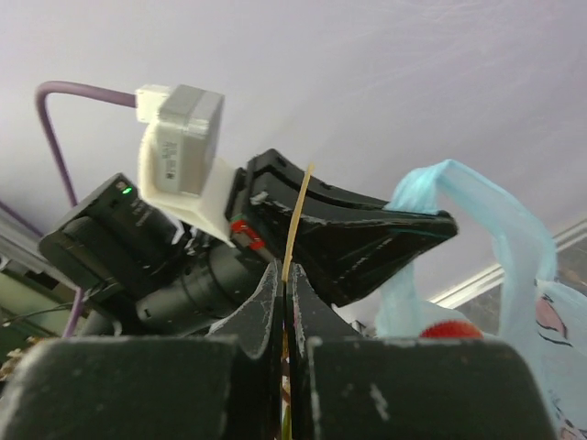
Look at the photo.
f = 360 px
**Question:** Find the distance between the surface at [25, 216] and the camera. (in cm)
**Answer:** 61.1 centimeters

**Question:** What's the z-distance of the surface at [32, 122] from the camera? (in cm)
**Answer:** 51.4 centimeters

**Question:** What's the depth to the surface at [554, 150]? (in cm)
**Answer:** 51.4 centimeters

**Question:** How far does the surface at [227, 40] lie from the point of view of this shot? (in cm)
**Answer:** 44.4 centimeters

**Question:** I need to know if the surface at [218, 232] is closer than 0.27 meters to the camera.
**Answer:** yes

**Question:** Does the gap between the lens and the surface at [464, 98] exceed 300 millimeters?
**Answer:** yes

